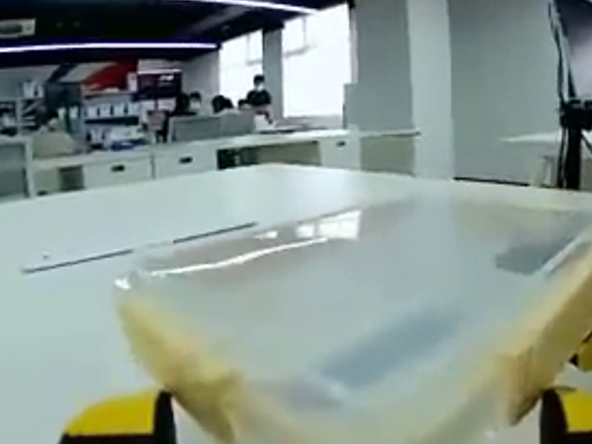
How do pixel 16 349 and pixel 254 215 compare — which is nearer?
pixel 16 349

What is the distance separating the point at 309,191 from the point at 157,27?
6111mm

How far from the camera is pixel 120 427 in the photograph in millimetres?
91

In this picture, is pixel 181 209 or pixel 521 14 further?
pixel 521 14

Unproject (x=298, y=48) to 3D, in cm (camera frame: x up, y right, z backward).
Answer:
(226.9, -0.8, -571.9)

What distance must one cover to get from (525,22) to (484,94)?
3.130ft

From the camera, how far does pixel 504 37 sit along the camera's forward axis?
4.350 m

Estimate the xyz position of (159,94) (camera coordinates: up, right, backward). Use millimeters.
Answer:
(1561, -1747, -5416)

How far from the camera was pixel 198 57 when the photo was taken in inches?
240.34

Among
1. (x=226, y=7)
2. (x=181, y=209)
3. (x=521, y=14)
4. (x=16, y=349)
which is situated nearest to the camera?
(x=16, y=349)

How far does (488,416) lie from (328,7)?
5.988 meters

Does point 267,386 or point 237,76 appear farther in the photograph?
point 237,76

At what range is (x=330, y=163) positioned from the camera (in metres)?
3.142

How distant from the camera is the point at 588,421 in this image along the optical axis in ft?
0.247

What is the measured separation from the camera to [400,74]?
13.627 ft

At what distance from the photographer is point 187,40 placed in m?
5.978

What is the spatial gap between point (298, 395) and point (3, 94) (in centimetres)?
728.5

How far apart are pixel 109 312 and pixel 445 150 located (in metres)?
4.513

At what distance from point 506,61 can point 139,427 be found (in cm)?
519.6

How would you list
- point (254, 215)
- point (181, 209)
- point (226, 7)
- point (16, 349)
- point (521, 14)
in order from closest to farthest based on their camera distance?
point (16, 349), point (254, 215), point (181, 209), point (521, 14), point (226, 7)

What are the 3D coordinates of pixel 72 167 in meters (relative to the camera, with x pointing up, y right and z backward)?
(0.268, -1.222, -2.267)

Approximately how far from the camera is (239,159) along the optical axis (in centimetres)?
356.2

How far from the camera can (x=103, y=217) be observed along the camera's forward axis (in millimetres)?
673
